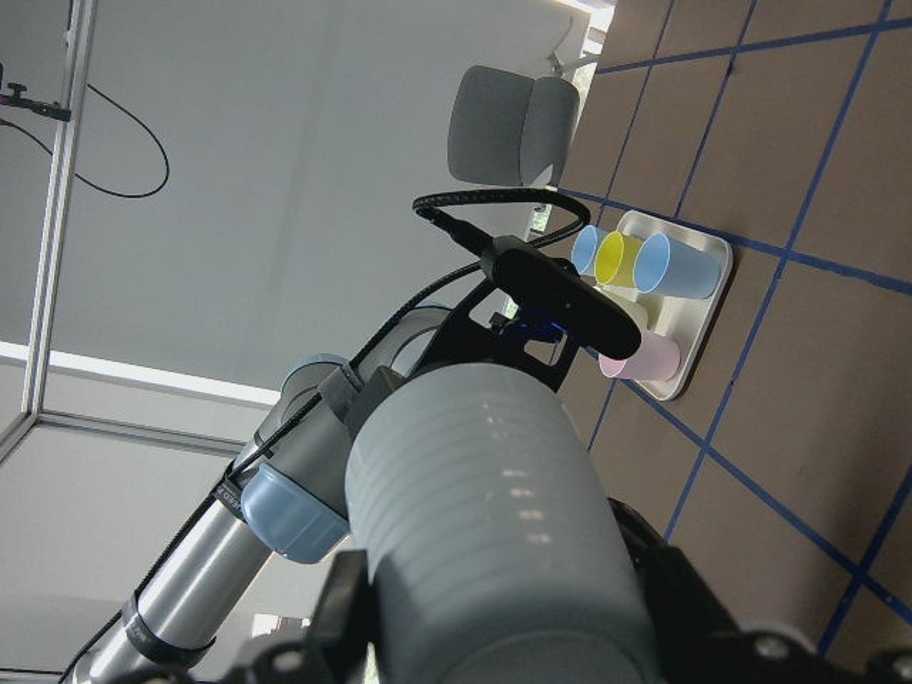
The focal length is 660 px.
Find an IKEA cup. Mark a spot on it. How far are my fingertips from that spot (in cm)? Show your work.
Where the fingertips would meet: at (507, 580), depth ~ 16.0 cm
IKEA cup: at (616, 257), depth ~ 94.0 cm
Forward = object depth - fingertip depth = 94.0 - 16.0 = 78.0 cm
Right of the fingertips ~ 21.1 cm
Down from the fingertips ~ -17.8 cm
Straight-line distance = sqrt(forward**2 + right**2 + down**2) = sqrt(78.0**2 + 21.1**2 + (-17.8)**2) = 82.7 cm
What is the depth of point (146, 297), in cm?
227.7
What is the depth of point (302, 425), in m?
0.435
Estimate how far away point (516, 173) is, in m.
2.202
